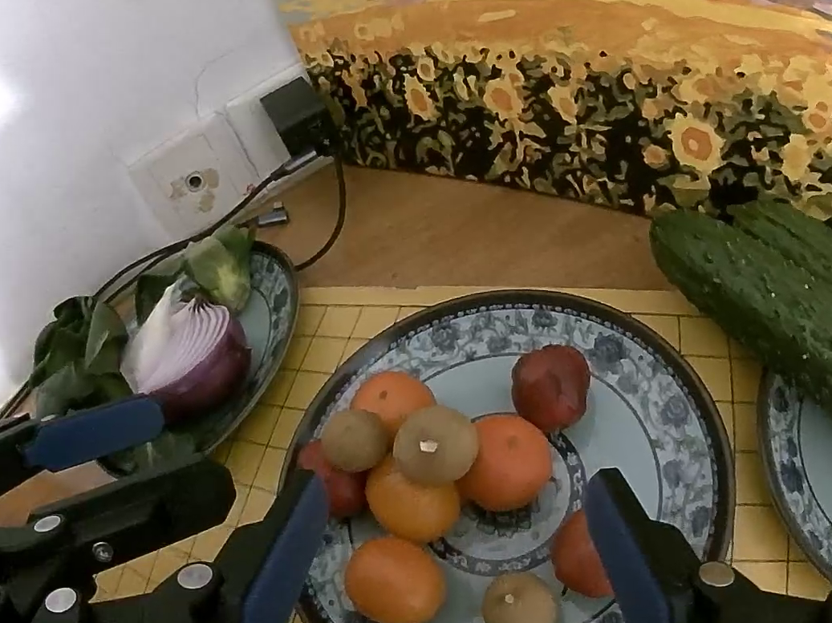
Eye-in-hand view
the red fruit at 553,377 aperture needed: 2.8 cm.
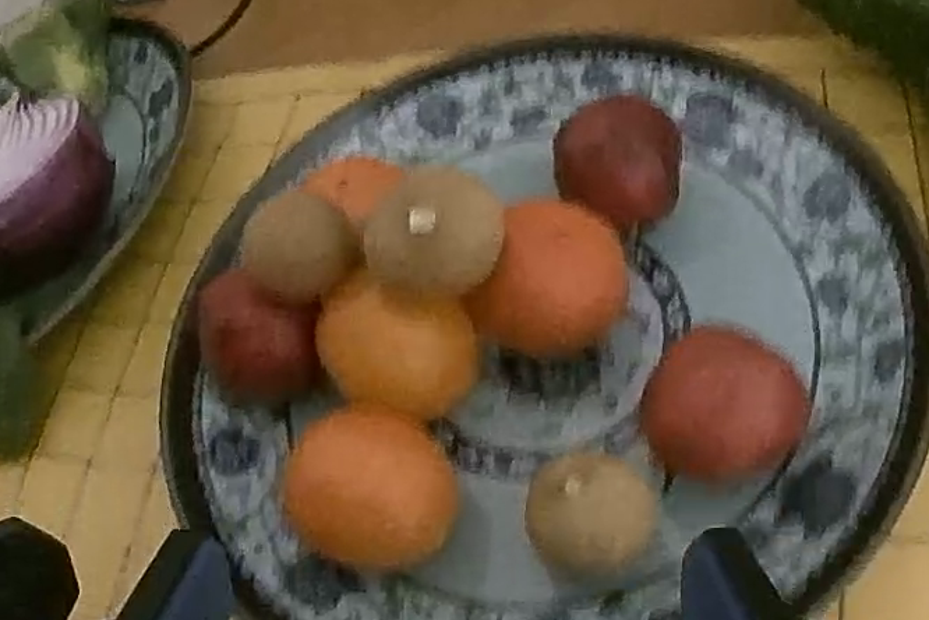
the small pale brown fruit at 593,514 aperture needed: 2.4 cm.
